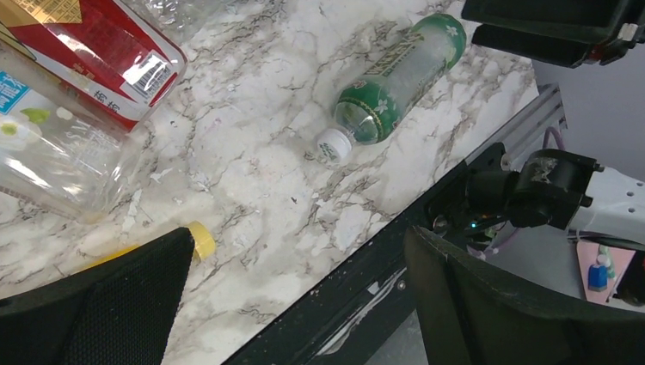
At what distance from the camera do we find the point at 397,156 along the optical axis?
45.6 cm

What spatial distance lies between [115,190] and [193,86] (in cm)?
12.1

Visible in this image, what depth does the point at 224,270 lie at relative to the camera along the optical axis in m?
0.332

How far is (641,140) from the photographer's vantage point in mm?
624

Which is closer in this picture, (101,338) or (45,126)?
(101,338)

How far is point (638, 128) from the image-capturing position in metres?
0.620

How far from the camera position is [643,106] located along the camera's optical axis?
600mm

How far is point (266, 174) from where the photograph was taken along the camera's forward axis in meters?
0.353

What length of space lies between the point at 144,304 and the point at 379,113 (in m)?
0.283

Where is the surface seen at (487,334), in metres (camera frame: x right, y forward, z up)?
(0.036, 0.082, -0.033)

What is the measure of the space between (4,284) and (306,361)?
0.890 ft

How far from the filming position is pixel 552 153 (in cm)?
44.1

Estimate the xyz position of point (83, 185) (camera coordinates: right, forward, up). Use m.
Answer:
(-0.140, 0.215, -0.002)

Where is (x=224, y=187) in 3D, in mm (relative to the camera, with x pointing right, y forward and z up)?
(-87, 329, -5)

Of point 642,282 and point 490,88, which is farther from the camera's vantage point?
point 642,282

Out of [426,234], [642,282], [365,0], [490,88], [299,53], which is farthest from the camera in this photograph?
[642,282]

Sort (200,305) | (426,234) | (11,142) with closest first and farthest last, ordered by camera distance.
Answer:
(426,234)
(11,142)
(200,305)

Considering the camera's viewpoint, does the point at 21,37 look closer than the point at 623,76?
Yes

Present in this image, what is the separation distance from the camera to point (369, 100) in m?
0.349

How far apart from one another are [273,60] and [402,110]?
133 millimetres

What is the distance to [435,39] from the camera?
1.303ft

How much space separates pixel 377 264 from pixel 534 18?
0.991 ft

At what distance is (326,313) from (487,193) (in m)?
0.269
